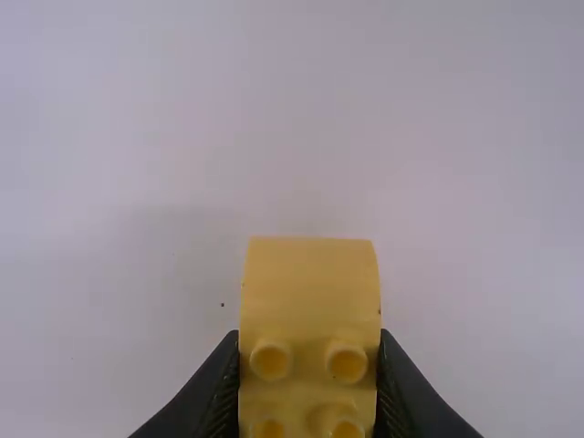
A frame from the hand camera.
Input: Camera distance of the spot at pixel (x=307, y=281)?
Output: 8.9 centimeters, roughly.
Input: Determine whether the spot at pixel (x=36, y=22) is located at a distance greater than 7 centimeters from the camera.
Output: Yes.
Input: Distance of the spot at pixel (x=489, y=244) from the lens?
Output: The spot at pixel (x=489, y=244) sits about 14.8 centimeters away.
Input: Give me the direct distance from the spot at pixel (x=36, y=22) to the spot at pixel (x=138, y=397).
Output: Approximately 16.9 centimeters.
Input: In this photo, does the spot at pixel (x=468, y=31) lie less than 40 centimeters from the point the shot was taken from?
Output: Yes.
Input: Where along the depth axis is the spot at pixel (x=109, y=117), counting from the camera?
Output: 15.4 centimeters or so.
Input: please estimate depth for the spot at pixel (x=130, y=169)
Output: About 15.2 centimeters from the camera.
